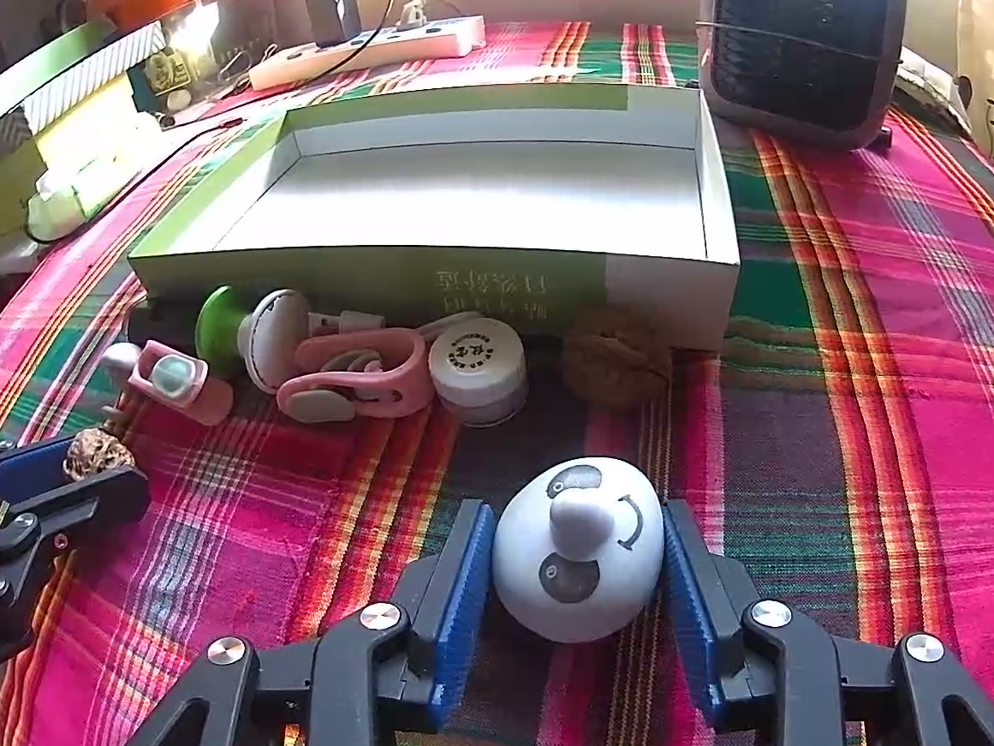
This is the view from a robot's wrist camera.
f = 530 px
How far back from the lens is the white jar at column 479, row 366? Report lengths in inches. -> Around 6 in.
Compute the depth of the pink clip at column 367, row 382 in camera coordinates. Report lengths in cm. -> Maybe 14 cm.
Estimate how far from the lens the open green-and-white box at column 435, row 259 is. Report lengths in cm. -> The open green-and-white box at column 435, row 259 sits about 15 cm away.
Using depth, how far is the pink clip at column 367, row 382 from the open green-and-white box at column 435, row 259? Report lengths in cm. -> 4 cm
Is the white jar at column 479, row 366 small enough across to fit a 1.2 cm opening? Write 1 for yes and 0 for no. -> 0
